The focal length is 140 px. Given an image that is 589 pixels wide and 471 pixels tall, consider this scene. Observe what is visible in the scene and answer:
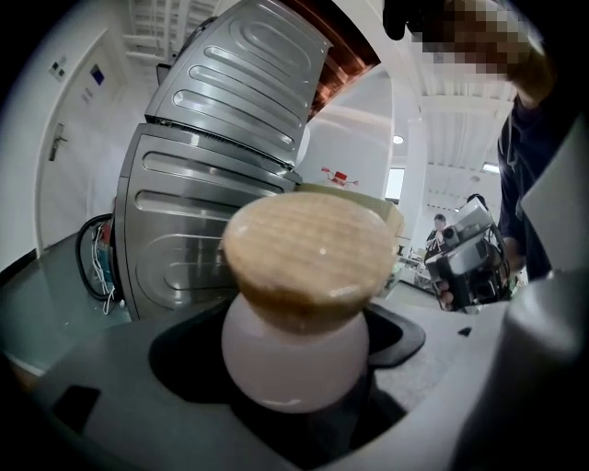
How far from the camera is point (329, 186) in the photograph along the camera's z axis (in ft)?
2.18

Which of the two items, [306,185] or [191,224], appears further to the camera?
[306,185]

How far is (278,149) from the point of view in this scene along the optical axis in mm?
412

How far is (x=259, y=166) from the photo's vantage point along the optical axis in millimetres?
391

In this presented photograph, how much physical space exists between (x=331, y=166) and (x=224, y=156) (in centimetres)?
127.3

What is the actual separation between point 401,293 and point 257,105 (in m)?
0.78

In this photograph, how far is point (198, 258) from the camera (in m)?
0.35

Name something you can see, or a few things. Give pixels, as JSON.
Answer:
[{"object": "stopper", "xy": [308, 247]}]

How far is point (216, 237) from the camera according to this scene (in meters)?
0.37

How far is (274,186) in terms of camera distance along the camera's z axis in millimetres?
444

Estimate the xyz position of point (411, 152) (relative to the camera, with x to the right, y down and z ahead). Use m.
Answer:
(1.547, -1.067, 1.353)

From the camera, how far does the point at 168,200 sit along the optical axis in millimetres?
265

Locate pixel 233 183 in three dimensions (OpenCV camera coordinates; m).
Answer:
(-0.171, -0.138, 0.359)

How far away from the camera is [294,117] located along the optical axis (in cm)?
40.8

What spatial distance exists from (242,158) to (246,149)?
3.0 centimetres

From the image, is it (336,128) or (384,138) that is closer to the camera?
(384,138)

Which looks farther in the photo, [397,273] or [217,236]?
[397,273]

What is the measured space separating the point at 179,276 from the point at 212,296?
0.13 meters
